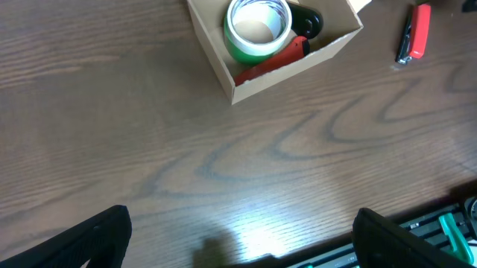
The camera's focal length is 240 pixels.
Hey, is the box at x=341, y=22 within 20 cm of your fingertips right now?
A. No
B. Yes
A
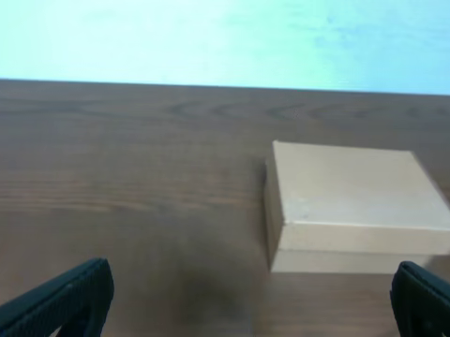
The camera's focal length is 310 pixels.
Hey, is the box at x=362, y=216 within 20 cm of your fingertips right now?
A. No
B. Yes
A
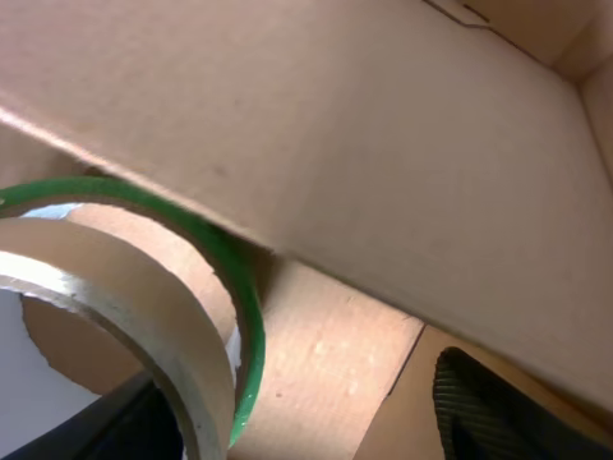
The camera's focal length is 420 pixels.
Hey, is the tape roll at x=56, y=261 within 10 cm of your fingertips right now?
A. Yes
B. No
A
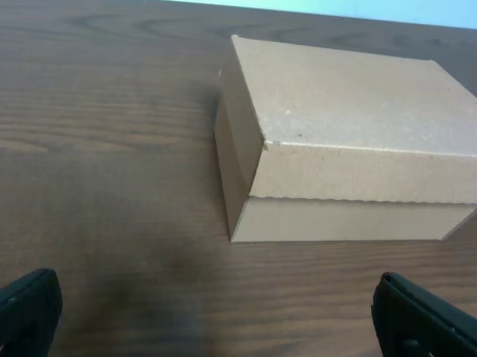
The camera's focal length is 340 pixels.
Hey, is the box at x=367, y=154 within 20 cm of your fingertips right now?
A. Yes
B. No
A
